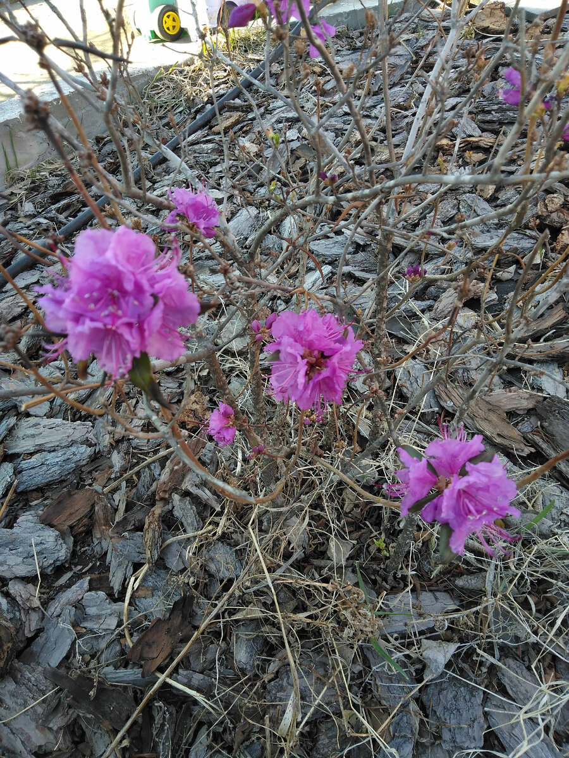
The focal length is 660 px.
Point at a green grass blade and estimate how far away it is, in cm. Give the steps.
Position in the image: (386, 655)
Opposite edges: (369, 637), (407, 678)
Size in the image = √((407 - 369)² + (678 - 637)²) = 56 px
Real size ≈ 3.7 cm
Distance = focal length × real size / size in the image = 660 × 3.7 / 56 = 43.6 cm
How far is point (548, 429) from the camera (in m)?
0.569
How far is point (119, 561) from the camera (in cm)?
54.9
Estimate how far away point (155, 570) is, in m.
0.543
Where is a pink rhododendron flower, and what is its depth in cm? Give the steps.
Position in the image: (119, 300)
Opposite edges: (38, 287), (198, 313)
Size in the image = √((198 - 38)² + (313 - 287)²) = 162 px
Real size ≈ 7.4 cm
Distance = focal length × real size / size in the image = 660 × 7.4 / 162 = 30.1 cm
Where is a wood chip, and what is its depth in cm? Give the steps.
Position in the image: (484, 418)
Opposite edges: (437, 385), (532, 451)
Size in the image = √((532 - 437)² + (451 - 385)²) = 116 px
Real size ≈ 10.0 cm
Distance = focal length × real size / size in the image = 660 × 10.0 / 116 = 56.9 cm
